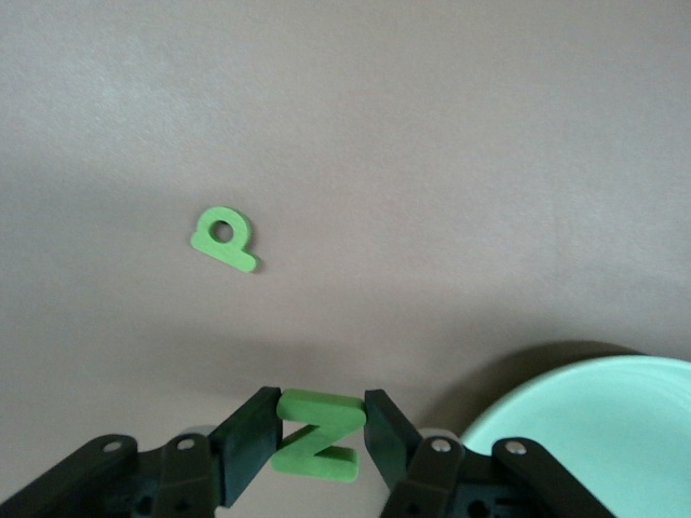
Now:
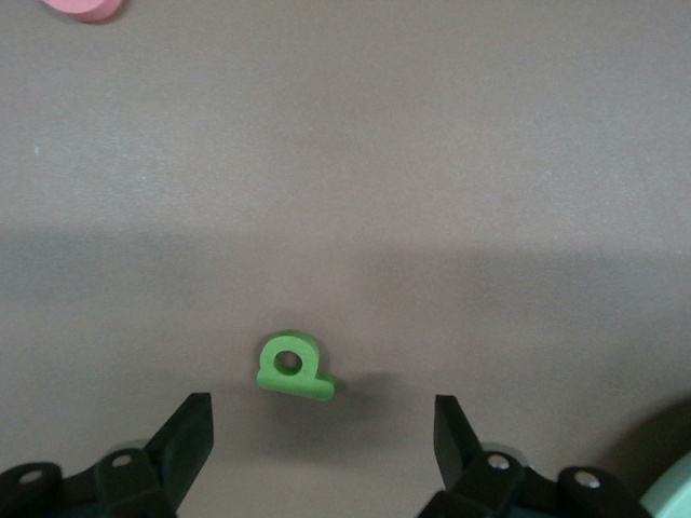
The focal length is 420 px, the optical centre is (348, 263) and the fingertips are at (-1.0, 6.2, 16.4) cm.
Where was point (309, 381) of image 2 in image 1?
[236, 251]
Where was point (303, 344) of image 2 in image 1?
[239, 219]
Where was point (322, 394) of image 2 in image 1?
[243, 265]
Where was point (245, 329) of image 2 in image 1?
[192, 197]
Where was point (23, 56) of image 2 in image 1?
out of view
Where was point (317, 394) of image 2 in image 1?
[240, 264]
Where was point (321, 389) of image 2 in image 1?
[244, 260]
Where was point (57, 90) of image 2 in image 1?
out of view
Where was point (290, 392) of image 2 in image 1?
[217, 256]
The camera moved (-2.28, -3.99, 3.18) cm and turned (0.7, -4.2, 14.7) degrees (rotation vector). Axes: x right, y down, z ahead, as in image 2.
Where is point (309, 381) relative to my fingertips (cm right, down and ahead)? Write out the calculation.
Match in image 1: (236, 251)
Lens distortion: small
With the camera's turn undone = (236, 251) rotated by (-0.7, 4.2, -14.7) degrees = (269, 281)
Shift in y = 281 − 381 = -100 px
Pixels from centre = 281 − 263 = 18 px
Depth = (focal length × move down − pixels from centre × move ahead) / shift = (420 × (-3.99) − 18 × 3.18) / (-100) = (-1675.8 − 57.24) / (-100) = -1733.04 / (-100) = 17.3 cm
Right of the camera = (x − centre x) × depth / focal length = (309 − 348) × 17.3 / 420 = -1.6 cm
Down from the camera = (y − centre y) × depth / focal length = (381 − 263) × 17.3 / 420 = 4.9 cm
Offset = (right, down, depth) − fingertips = (-1.6, 4.9, 17.3) − (-1.0, 6.2, 16.4) = (-0.6, -1.3, 0.9) cm
If I closed now, would that point be between the fingertips? maybe
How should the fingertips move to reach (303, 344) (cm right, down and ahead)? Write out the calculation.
Match in image 1: (239, 219)
Lens distortion: small
With the camera's turn undone = (239, 219) rotated by (-0.7, 4.2, -14.7) degrees = (264, 250)
Shift in y = 250 − 344 = -94 px
Pixels from centre = 250 − 263 = -13 px
Depth = (focal length × move down − pixels from centre × move ahead) / shift = (420 × (-3.99) − (-13) × 3.18) / (-94) = (-1675.8 − (-41.34)) / (-94) = -1634.46 / (-94) = 17.4 cm
Right of the camera = (x − centre x) × depth / focal length = (303 − 348) × 17.4 / 420 = -1.9 cm
Down from the camera = (y − centre y) × depth / focal length = (344 − 263) × 17.4 / 420 = 3.4 cm
Offset = (right, down, depth) − fingertips = (-1.9, 3.4, 17.4) − (-1.0, 6.2, 16.4) = (-0.9, -2.8, 1.0) cm
If I closed now, would that point be between the fingertips? no
